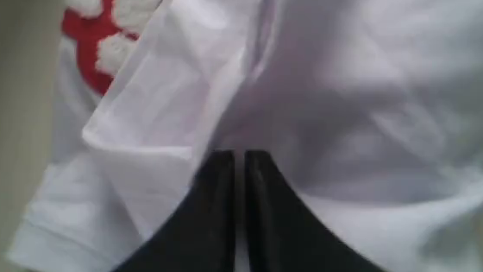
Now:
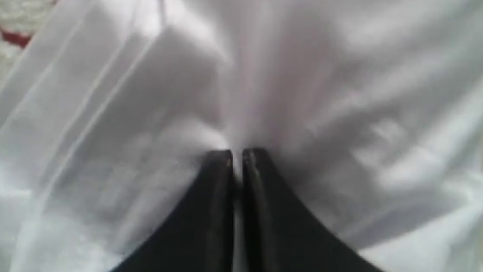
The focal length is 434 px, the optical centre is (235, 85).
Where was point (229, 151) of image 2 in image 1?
moved
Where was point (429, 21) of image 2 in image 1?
out of view
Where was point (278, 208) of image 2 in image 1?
on the gripper
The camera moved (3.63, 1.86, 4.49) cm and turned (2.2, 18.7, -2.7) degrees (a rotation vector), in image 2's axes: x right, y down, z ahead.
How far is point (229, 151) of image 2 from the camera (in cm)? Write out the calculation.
Match in image 1: it moved, so can't triangulate
Depth ≈ 12.2 cm
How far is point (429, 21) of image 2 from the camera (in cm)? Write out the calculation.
Match in image 1: out of view, so can't triangulate
Depth ≈ 12.3 cm
